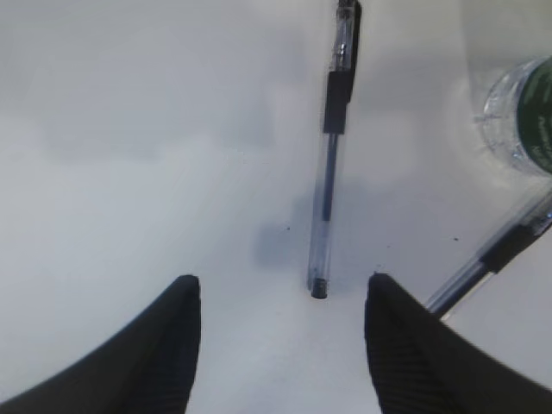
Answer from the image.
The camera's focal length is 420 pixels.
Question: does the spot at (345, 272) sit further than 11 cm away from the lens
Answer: Yes.

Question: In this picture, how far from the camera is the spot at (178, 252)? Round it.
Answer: ~21 cm.

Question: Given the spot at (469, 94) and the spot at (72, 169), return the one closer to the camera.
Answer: The spot at (72, 169).

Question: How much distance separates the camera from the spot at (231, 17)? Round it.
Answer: ~20 cm.

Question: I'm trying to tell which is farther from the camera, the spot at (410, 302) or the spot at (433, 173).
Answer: The spot at (433, 173).

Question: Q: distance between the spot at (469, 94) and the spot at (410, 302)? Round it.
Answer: ~16 cm.

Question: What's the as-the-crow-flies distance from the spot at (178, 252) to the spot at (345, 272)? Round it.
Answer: ~9 cm.

